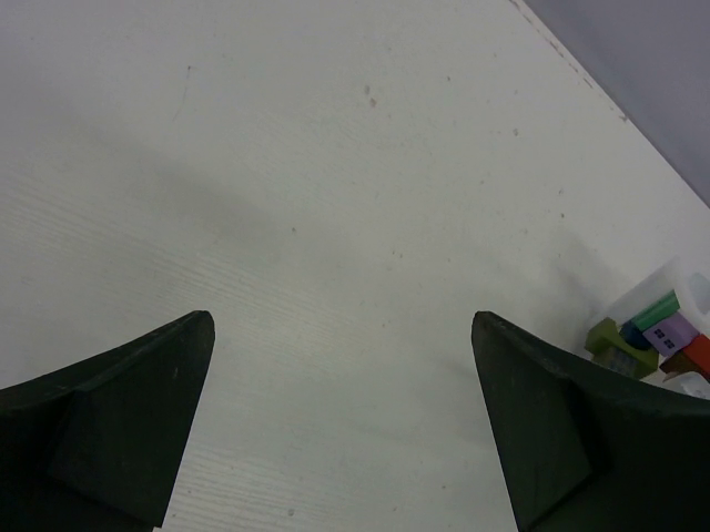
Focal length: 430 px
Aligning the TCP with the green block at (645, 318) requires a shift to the right.
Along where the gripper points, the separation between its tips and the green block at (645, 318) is 15.5 cm.
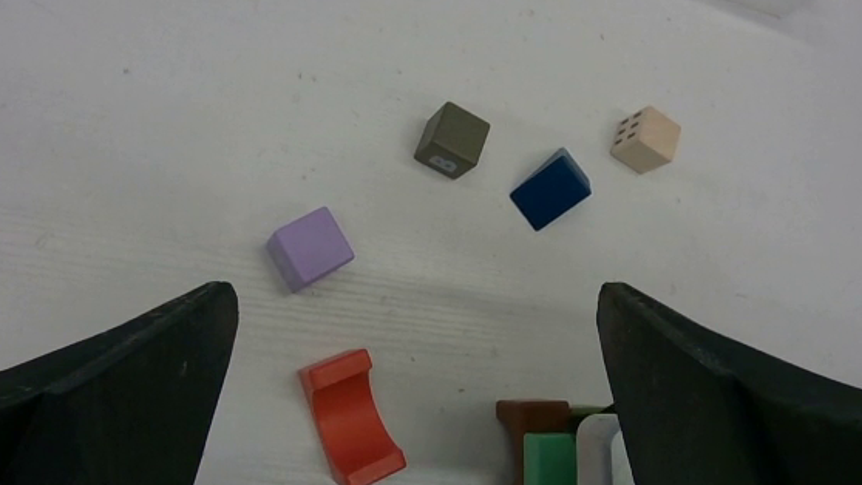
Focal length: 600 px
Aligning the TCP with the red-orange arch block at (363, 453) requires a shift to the left.
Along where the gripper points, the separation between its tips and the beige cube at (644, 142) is 21.5 cm.
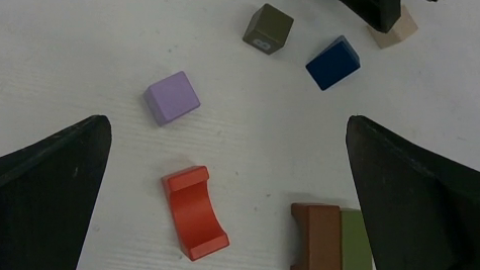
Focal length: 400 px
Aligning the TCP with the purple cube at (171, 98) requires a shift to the left.
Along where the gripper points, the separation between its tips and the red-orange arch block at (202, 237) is 2.2 cm.
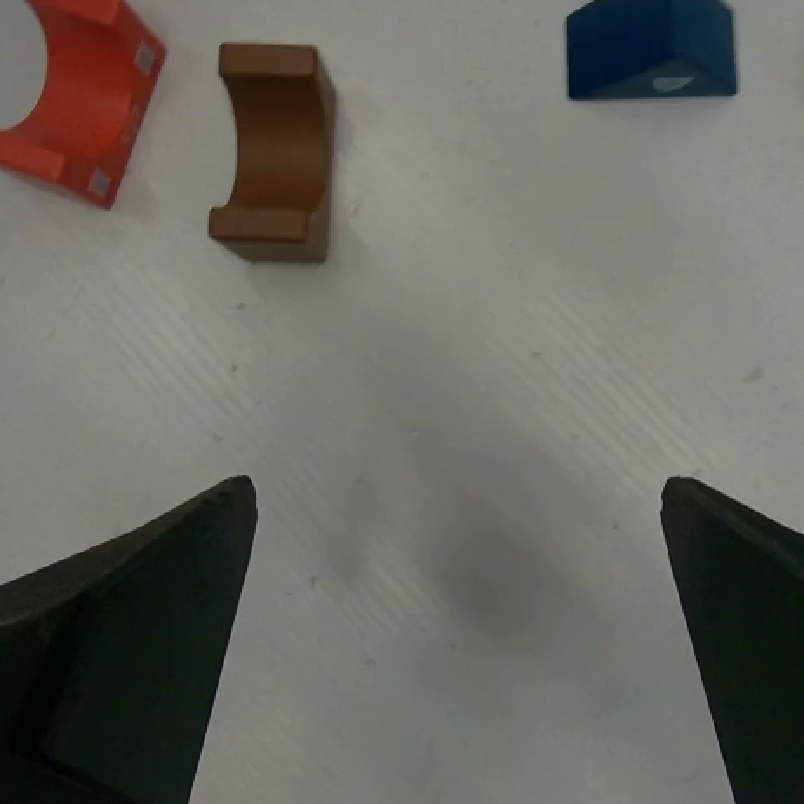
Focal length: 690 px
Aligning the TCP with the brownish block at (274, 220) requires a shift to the left.
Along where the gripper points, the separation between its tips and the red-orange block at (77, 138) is 12.0 cm.
